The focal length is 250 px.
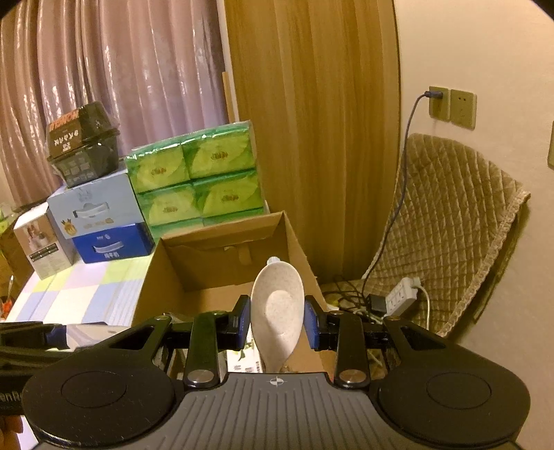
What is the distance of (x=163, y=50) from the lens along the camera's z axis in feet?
3.385

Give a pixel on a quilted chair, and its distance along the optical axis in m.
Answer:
[446,221], 0.515 m

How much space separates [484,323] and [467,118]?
0.505m

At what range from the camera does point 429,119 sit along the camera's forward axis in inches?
21.95

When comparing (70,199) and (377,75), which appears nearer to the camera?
(70,199)

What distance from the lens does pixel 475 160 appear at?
0.398m

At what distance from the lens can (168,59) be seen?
3.513 ft

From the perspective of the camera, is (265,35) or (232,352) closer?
(232,352)

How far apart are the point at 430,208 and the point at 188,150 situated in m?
0.577

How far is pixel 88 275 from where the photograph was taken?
1.718ft

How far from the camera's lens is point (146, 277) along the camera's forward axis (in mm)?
311

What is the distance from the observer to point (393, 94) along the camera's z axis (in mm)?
638

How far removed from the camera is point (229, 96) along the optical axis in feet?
2.889

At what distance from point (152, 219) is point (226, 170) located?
0.194m

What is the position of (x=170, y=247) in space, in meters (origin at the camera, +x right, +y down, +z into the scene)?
(-0.170, 0.013, 0.396)

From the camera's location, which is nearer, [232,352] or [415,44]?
[232,352]

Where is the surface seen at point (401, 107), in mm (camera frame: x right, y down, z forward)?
(393, -411, 661)

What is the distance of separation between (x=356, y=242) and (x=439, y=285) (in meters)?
0.404

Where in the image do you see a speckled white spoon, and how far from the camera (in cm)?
(277,311), 13.7 cm
